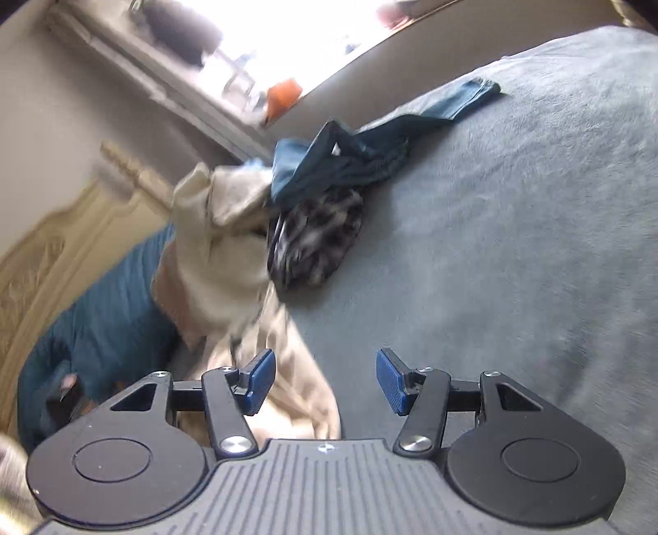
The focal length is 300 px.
Quick one: depth of the cream garment near x=222, y=255? Give it in millimeters.
Answer: Roughly 677mm.
How far away does the teal duvet near x=107, y=300 sit from the point where this was shot? Give it in millimeters.
Answer: Around 824mm.
Camera distance of the bare grey bedcover near x=513, y=246? Give it in millimeters.
Answer: Roughly 270mm from the viewpoint.
I'm trying to tell which is farther from the camera, the surface at x=158, y=421 or the surface at x=505, y=161.
Answer: The surface at x=505, y=161.
